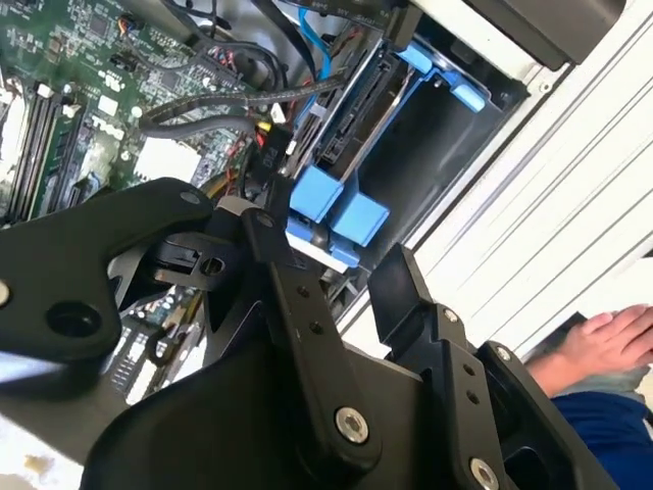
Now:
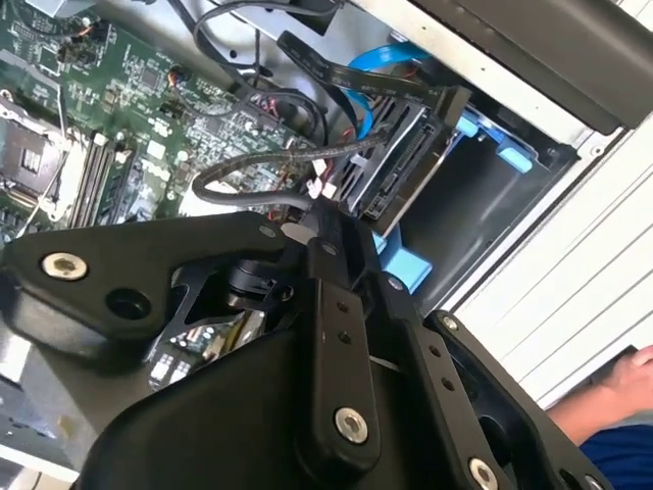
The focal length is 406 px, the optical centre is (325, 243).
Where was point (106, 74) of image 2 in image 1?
[50, 19]
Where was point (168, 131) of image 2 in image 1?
[121, 85]
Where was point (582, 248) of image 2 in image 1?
[536, 213]
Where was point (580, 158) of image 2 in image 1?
[529, 95]
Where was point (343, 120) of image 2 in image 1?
[303, 77]
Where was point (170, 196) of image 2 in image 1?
[125, 156]
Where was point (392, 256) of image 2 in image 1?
[349, 202]
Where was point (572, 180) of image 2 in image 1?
[523, 117]
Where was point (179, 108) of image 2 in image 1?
[131, 60]
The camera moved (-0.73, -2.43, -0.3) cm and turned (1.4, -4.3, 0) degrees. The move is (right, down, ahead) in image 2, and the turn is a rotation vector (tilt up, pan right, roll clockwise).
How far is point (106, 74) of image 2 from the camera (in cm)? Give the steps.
In image 1: (50, 19)
Lens distortion: small
With the camera's turn undone = (50, 19) rotated by (-1.4, 4.3, 0) degrees = (95, 42)
Disparity in y = 42 - 74 = -32 px
Pixels from centre = 42 - 243 = -201 px
Depth = (focal length * move down - pixels from centre * move ahead) / disparity = (406 * (-2.43) - (-201) * (-0.3)) / (-32) = (-986.58 - 60.3) / (-32) = -1046.88 / (-32) = 32.7 cm
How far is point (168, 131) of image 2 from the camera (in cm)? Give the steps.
In image 1: (121, 85)
Lens distortion: small
With the camera's turn undone = (121, 85) rotated by (-1.4, 4.3, 0) degrees = (159, 101)
Disparity in y = 101 - 131 = -30 px
Pixels from centre = 101 - 243 = -142 px
Depth = (focal length * move down - pixels from centre * move ahead) / disparity = (406 * (-2.43) - (-142) * (-0.3)) / (-30) = (-986.58 - 42.6) / (-30) = -1029.18 / (-30) = 34.3 cm
